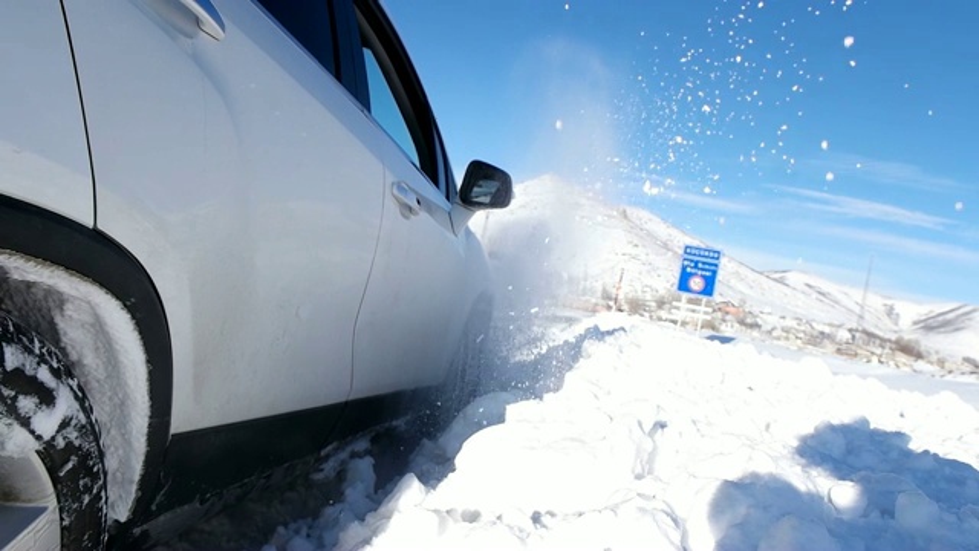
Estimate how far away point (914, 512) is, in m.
2.25
